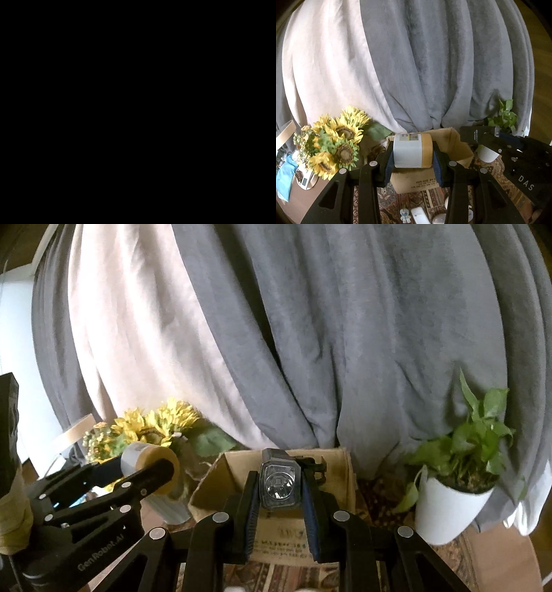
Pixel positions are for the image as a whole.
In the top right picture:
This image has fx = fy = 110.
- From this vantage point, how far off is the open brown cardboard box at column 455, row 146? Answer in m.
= 0.350
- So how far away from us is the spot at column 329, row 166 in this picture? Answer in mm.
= 151
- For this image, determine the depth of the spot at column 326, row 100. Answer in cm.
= 28.9
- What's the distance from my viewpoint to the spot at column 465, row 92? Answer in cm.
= 30.5
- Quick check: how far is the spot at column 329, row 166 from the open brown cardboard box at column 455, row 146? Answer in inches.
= 15.0
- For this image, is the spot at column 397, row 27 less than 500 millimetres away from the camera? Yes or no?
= Yes
